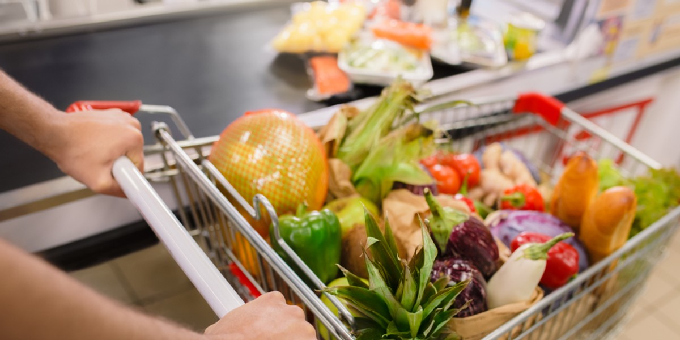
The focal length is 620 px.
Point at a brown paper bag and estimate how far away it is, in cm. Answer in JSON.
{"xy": [408, 217], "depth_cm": 88.6}
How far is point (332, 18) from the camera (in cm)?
145.0
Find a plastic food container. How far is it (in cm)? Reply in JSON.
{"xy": [385, 68], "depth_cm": 131.5}
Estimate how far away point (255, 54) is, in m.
1.421
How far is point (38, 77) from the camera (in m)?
1.239
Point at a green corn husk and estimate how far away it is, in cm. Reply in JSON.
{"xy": [375, 122], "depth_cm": 97.7}
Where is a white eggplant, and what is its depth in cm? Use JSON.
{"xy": [520, 273], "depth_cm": 80.0}
